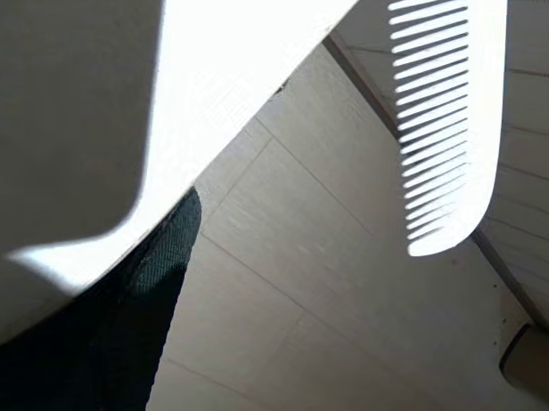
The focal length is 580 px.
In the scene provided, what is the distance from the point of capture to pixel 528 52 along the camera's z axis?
524 mm

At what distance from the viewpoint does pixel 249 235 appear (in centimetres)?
95.1

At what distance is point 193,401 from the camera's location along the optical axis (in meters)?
0.99

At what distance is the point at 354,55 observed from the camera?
35.20 inches

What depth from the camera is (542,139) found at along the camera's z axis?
611 mm

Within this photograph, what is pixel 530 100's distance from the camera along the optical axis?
572 millimetres
